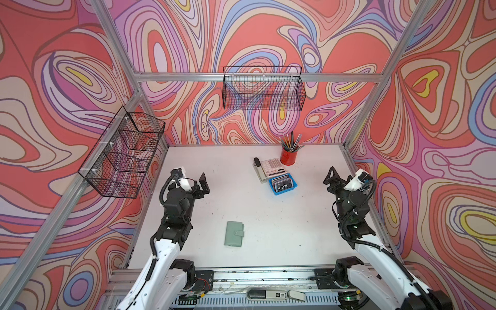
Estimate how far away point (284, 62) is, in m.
0.910
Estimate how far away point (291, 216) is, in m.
0.926
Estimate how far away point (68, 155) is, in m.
0.592
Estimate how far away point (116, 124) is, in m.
0.779
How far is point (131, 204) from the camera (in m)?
0.907
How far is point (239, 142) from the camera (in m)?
1.279
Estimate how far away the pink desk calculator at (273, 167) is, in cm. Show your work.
Opposite edges: (263, 169), (283, 165)
Physical size ≈ 12.3 cm
Apparent size = √((283 - 263)² + (169 - 165)²) = 20 px
Focal length ≈ 190 px
Depth = focal length · physical size / apparent size = 190 · 12.3 / 20 = 116.8 cm
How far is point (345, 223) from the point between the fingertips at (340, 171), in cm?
24.0
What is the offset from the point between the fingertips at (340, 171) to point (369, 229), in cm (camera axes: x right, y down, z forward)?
0.2, 17.5, -18.0
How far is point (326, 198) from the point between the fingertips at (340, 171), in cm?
26.7
